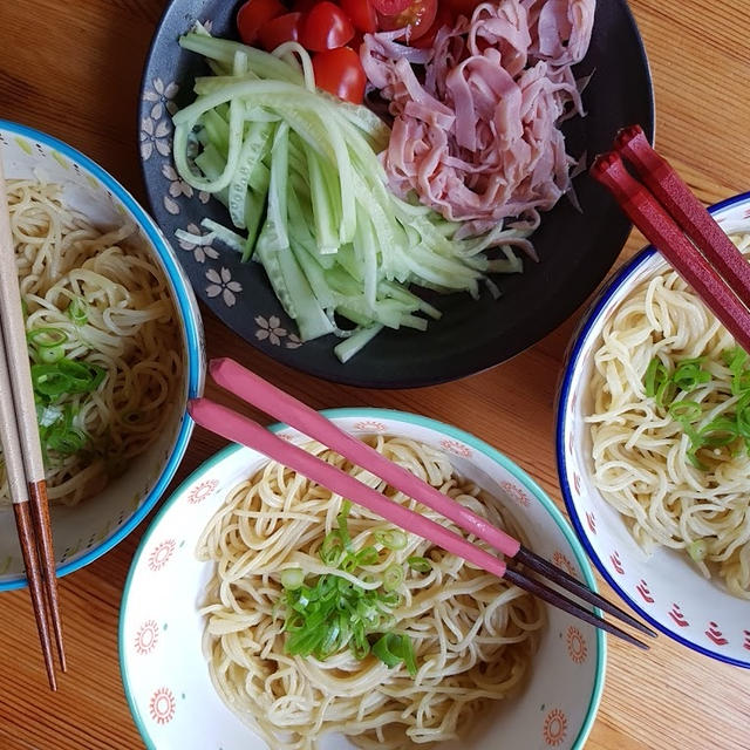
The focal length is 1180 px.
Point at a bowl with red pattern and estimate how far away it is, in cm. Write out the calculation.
Pixel: (183, 581)
Edges: (123, 609), (594, 585)
Apparent size = sqrt((594 - 123)**2 + (609 - 585)**2) = 472 px
True size ~ 19.5 cm
Distance from the camera = focal length * true size / apparent size = 1180 * 19.5 / 472 = 48.8 cm
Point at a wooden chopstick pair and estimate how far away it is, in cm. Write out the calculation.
Pixel: (399, 482)
Edges: (209, 366), (645, 647)
Apparent size = sqrt((645 - 209)**2 + (647 - 366)**2) = 519 px
True size ~ 19.1 cm
Distance from the camera = focal length * true size / apparent size = 1180 * 19.1 / 519 = 43.4 cm
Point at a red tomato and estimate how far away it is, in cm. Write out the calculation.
Pixel: (340, 74)
Edges: (319, 52), (362, 99)
Apparent size = sqrt((362 - 319)**2 + (99 - 52)**2) = 64 px
True size ~ 2.8 cm
Distance from the camera = focal length * true size / apparent size = 1180 * 2.8 / 64 = 51.6 cm
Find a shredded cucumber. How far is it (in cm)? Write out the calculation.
Pixel: (318, 197)
Edges: (181, 42), (437, 316)
Apparent size = sqrt((437 - 181)**2 + (316 - 42)**2) = 375 px
True size ~ 16.5 cm
Distance from the camera = focal length * true size / apparent size = 1180 * 16.5 / 375 = 51.9 cm
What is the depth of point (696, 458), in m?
0.523
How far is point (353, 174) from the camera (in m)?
0.511
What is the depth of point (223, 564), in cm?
51.6
